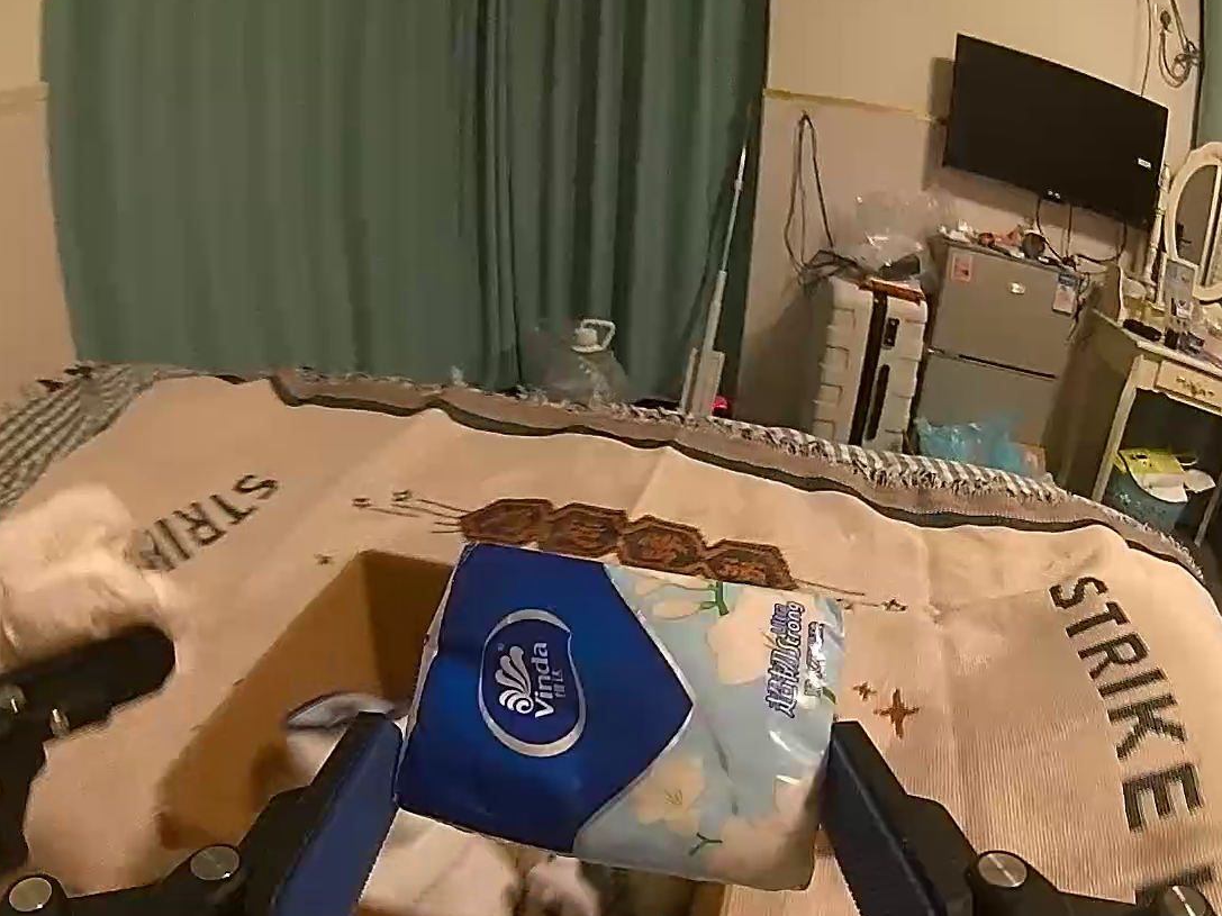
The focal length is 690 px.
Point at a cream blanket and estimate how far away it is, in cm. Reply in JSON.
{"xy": [1003, 687], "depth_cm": 36.9}
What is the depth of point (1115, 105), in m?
1.305
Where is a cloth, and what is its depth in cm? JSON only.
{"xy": [38, 574], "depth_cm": 12.7}
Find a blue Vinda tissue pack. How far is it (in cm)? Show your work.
Pixel: (598, 708)
Endpoints: (416, 679), (829, 745)
Span in pixels = sqrt((829 - 416)^2 + (745 - 679)^2) = 418 px
Physical span: about 6.9 cm
Distance = focal length * physical span / span in pixels = 690 * 6.9 / 418 = 11.4 cm
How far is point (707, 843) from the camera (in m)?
0.099
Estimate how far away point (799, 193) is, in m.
1.850
